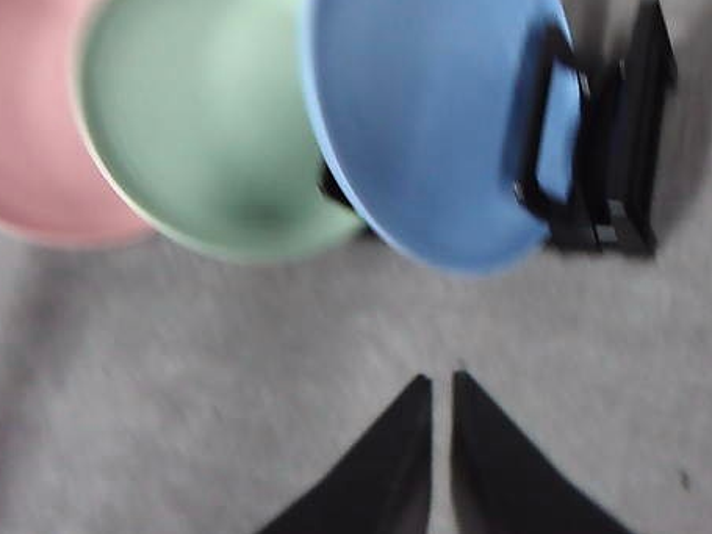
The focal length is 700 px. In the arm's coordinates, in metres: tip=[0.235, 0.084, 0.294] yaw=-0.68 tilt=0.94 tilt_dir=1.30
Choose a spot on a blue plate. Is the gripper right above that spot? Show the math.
Blue plate: at (432, 2)
Spot straight below the gripper: (700, 515)
Offset right in the picture ≈ -0.071 m
Offset up in the picture ≈ 0.229 m
Picture right, in the arm's axes = (cos(yaw), sin(yaw)) = (cos(-0.68), sin(-0.68)) = (0.778, -0.629)
Picture up, in the arm's axes = (-sin(yaw), cos(yaw)) = (0.629, 0.778)
Move = offset right × picture right + offset up × picture up = -0.071 × (0.778, -0.629) + 0.229 × (0.629, 0.778) = (0.089, 0.223) m
Goal = tip + move = (0.235, 0.084) + (0.089, 0.223) = (0.324, 0.307) m
Distance to move = √(0.089² + 0.223²) = 0.240 m
Lined up (within 0.02 m)? 0.240 ≥ 0.02, so no
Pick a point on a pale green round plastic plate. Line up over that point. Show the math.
Pale green round plastic plate: at (193, 111)
Spot straight below the gripper: (700, 515)
Offset right in the picture ≈ -0.232 m
Offset up in the picture ≈ 0.216 m
Picture right, in the arm's axes = (cos(yaw), sin(yaw)) = (cos(-0.68), sin(-0.68)) = (0.778, -0.629)
Picture up, in the arm's axes = (-sin(yaw), cos(yaw)) = (0.629, 0.778)
Move = offset right × picture right + offset up × picture up = -0.232 × (0.778, -0.629) + 0.216 × (0.629, 0.778) = (-0.045, 0.314) m
Goal = tip + move = (0.235, 0.084) + (-0.045, 0.314) = (0.190, 0.398) m
Distance to move = √((-0.045)² + 0.314²) = 0.317 m
Lined up to begin with (within 0.02 m)? 0.317 ≥ 0.02, so no
